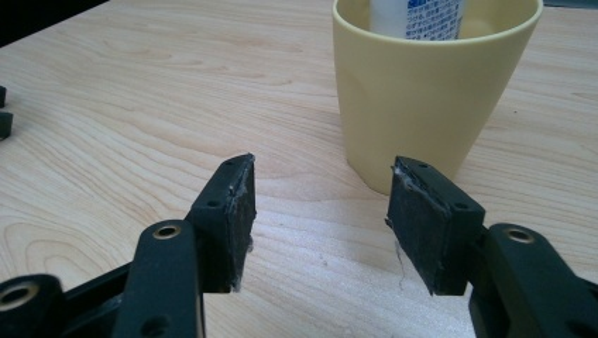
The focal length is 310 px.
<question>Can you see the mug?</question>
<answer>Yes</answer>
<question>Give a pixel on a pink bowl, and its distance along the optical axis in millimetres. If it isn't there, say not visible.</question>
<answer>not visible</answer>
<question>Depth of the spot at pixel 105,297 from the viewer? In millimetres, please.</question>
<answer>65 mm</answer>
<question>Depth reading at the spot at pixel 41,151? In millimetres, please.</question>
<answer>262 mm</answer>
